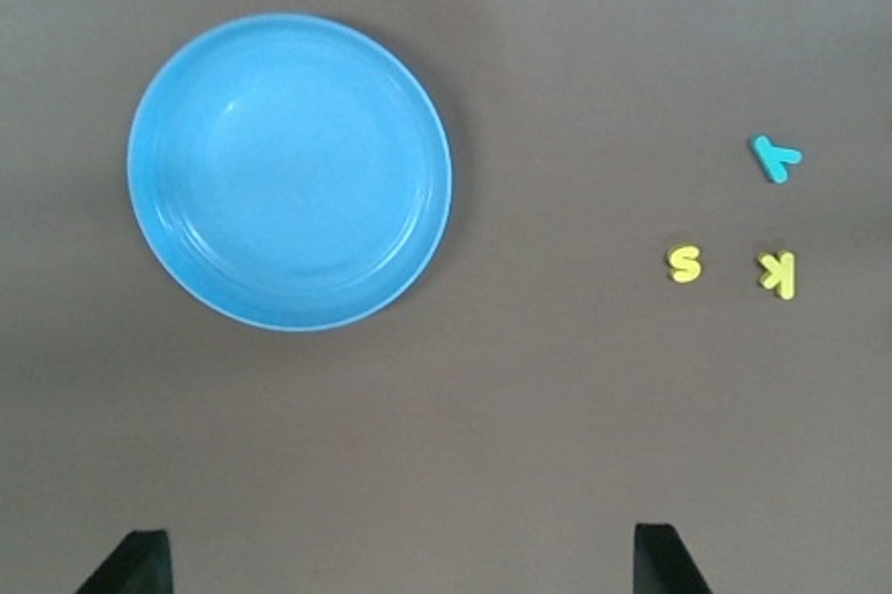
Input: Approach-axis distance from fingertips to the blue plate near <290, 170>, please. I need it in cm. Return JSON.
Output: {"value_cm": 34.1}
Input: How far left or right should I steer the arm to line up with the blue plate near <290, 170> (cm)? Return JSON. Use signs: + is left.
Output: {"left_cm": 9.5}
